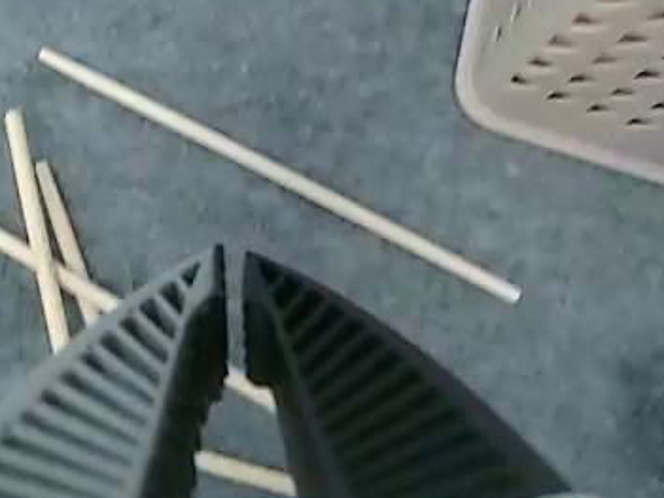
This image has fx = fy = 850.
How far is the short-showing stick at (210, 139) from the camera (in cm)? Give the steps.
Actual size ≈ 19.6 cm
Edge pixels: (40, 52), (519, 296)
Apparent size = √((519 − 40)² + (296 − 52)²) = 538 px
Depth = focal length × actual size / apparent size = 850 × 19.6 / 538 = 31.0 cm
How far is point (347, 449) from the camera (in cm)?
9.1
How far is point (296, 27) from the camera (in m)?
0.344
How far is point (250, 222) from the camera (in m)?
0.307
